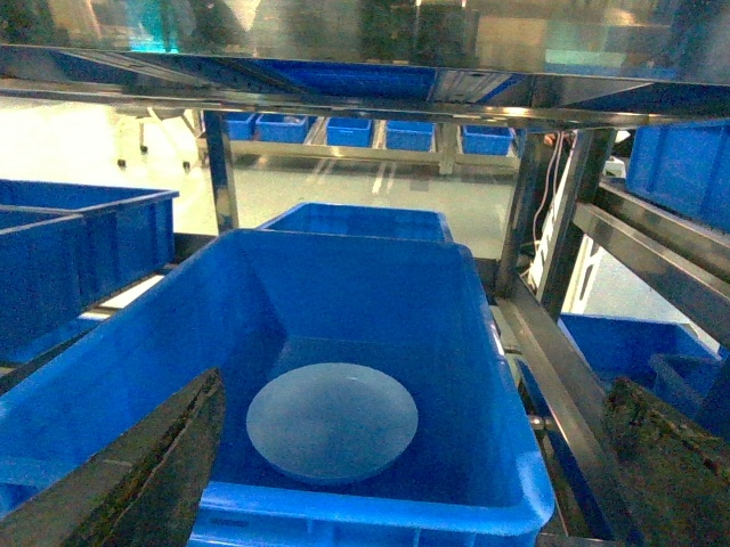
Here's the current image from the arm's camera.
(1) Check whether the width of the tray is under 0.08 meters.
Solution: no
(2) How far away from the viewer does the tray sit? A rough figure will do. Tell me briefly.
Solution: Maybe 0.52 meters.
